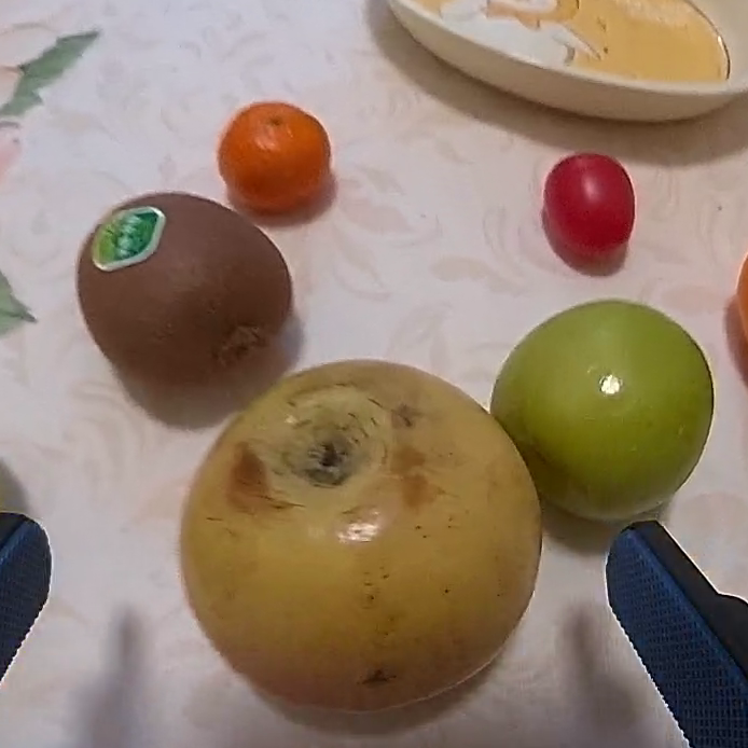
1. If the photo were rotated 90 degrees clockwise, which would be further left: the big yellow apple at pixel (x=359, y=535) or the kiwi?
The big yellow apple
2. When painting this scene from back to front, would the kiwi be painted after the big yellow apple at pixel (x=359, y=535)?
No
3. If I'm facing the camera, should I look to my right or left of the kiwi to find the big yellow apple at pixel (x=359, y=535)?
Left
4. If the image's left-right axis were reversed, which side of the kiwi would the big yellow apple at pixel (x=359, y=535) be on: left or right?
Left
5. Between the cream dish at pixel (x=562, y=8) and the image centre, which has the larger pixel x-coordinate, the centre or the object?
The object
